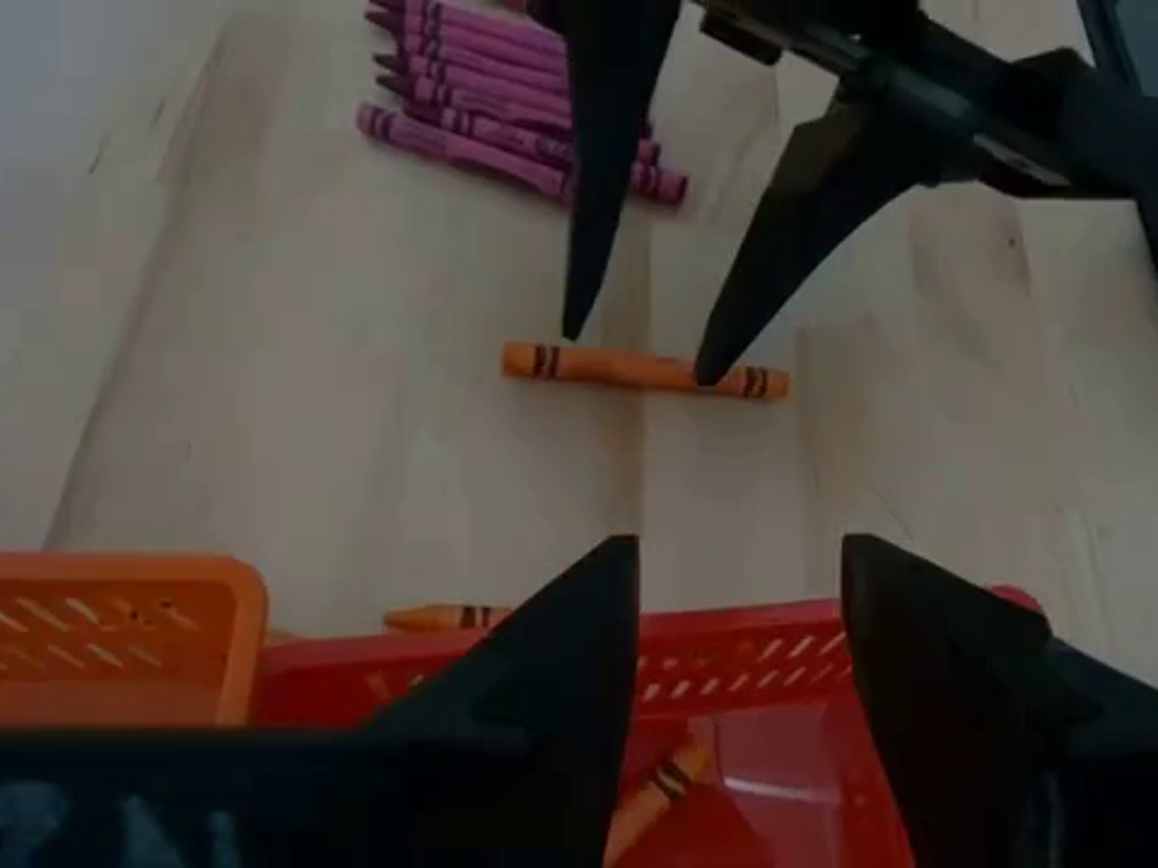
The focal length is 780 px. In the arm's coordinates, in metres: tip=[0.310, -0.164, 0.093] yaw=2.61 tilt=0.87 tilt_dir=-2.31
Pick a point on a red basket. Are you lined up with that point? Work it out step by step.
Red basket: at (744, 685)
Going straight down, the gripper lands at: (672, 659)
Error right in the image ≈ 0.023 m
Error up in the image ≈ 0.001 m
Image right, in the arm's axes = (cos(yaw), sin(yaw)) = (cos(2.61), sin(2.61)) = (-0.862, 0.507)
Image up, in the arm's axes = (-sin(yaw), cos(yaw)) = (-0.507, -0.862)
Move = error right × image right + error up × image up = 0.023 × (-0.862, 0.507) + 0.001 × (-0.507, -0.862) = (-0.020, 0.011) m
Target = tip + move = (0.310, -0.164) + (-0.020, 0.011) = (0.290, -0.153) m
Length of the move = √((-0.020)² + 0.011²) = 0.023 m
Lined up (within 0.02 m)? 0.023 ≥ 0.02, so no
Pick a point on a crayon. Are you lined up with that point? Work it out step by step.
Crayon: at (626, 370)
Going straight down, the gripper lands at: (672, 659)
Error right in the image ≈ -0.007 m
Error up in the image ≈ 0.090 m
Image right, in the arm's axes = (cos(yaw), sin(yaw)) = (cos(2.61), sin(2.61)) = (-0.862, 0.507)
Image up, in the arm's axes = (-sin(yaw), cos(yaw)) = (-0.507, -0.862)
Move = error right × image right + error up × image up = -0.007 × (-0.862, 0.507) + 0.090 × (-0.507, -0.862) = (-0.040, -0.081) m
Target = tip + move = (0.310, -0.164) + (-0.040, -0.081) = (0.270, -0.245) m
Length of the move = √((-0.040)² + (-0.081)²) = 0.090 m
Lined up (within 0.02 m)? 0.090 ≥ 0.02, so no
